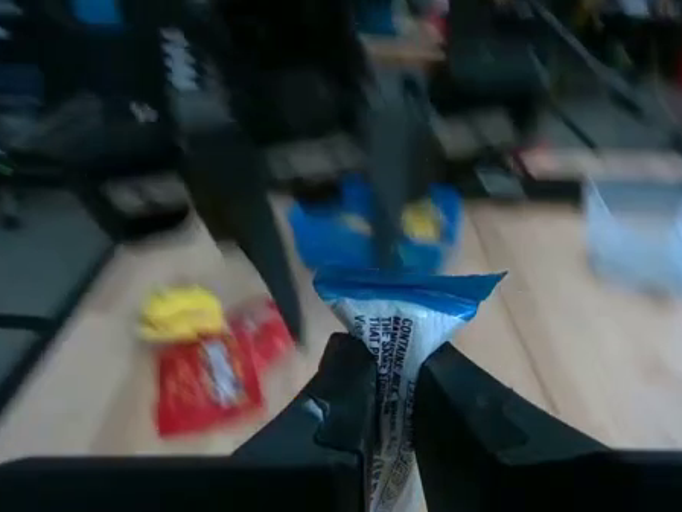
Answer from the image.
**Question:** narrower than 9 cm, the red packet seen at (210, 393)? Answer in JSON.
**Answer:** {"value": true}

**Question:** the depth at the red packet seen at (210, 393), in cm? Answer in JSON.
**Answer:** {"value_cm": 34.0}

